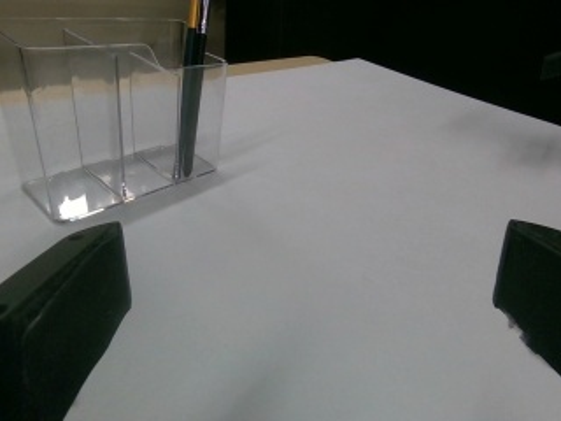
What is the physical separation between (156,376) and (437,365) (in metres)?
0.14

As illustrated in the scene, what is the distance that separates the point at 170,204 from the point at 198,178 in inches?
1.66

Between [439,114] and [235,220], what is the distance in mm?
395

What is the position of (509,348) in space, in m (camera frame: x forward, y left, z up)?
(0.209, -0.125, -0.075)

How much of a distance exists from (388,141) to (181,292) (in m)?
0.31

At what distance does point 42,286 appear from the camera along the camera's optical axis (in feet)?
0.20

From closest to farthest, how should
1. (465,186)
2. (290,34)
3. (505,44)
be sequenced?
(465,186), (505,44), (290,34)

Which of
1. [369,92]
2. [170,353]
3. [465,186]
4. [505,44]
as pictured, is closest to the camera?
[170,353]

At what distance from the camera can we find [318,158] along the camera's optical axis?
1.177ft

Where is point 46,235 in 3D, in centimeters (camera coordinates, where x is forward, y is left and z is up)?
(21.6, 13.6, -1.5)

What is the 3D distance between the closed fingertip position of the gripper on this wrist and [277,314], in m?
0.10

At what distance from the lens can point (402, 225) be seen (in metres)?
0.29

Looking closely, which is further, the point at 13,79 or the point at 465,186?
the point at 465,186

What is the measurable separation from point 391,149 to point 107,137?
0.29 meters

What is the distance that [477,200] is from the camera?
34.4 centimetres

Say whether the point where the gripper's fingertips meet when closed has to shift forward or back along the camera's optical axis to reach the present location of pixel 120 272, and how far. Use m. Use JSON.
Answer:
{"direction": "back", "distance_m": 0.032}

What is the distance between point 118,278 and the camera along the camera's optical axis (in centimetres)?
8.1

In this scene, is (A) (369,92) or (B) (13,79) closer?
(B) (13,79)

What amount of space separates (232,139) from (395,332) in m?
0.23

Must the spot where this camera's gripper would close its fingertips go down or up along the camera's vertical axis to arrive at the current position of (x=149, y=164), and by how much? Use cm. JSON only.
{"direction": "up", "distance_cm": 3.8}

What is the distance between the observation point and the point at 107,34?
24.1 cm

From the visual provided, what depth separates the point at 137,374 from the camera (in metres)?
0.16

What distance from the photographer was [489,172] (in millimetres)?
400

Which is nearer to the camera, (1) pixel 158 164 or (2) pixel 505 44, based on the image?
(1) pixel 158 164

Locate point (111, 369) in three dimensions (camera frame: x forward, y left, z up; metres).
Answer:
(0.161, 0.072, -0.068)

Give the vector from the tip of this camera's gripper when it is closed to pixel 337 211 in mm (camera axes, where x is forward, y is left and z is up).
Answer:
(177, -36, 7)

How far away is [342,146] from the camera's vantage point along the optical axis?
0.39m
